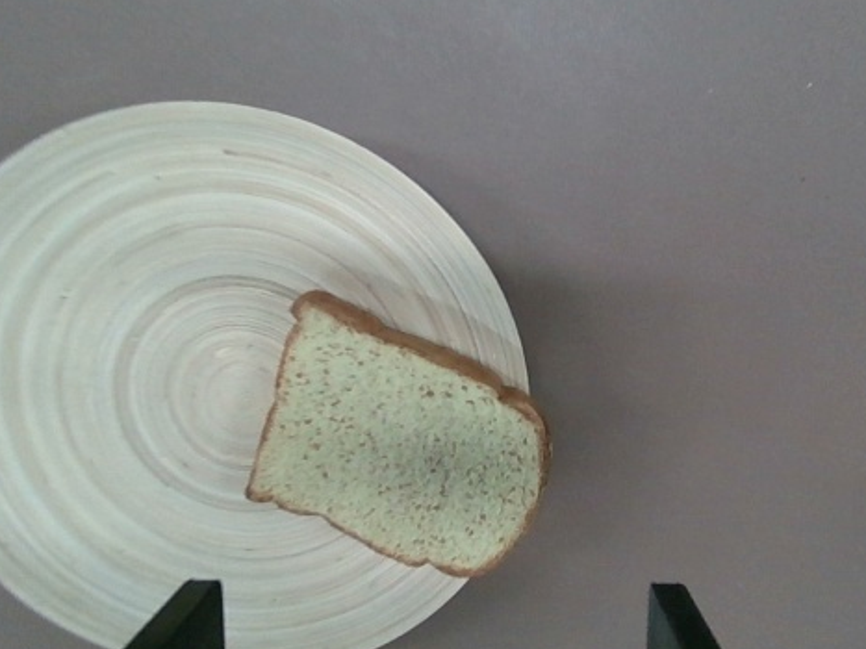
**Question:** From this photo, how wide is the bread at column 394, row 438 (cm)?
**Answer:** 14.0 cm.

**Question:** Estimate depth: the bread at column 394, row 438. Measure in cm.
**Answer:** 34.9 cm.

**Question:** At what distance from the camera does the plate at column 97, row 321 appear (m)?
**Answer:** 0.360 m.

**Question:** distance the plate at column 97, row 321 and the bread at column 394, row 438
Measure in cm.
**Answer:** 16.2 cm.

